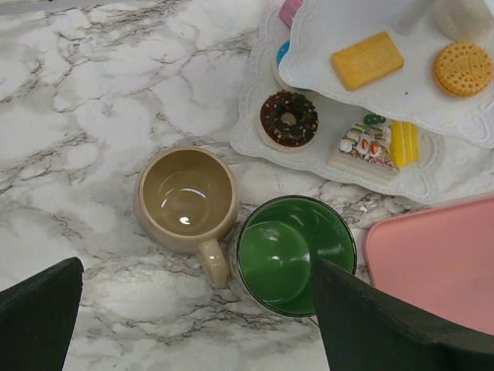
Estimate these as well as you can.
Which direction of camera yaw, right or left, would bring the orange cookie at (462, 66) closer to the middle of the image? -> right
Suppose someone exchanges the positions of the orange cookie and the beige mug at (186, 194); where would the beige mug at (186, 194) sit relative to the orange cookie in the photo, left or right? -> right
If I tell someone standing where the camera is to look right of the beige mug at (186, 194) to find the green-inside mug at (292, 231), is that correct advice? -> yes
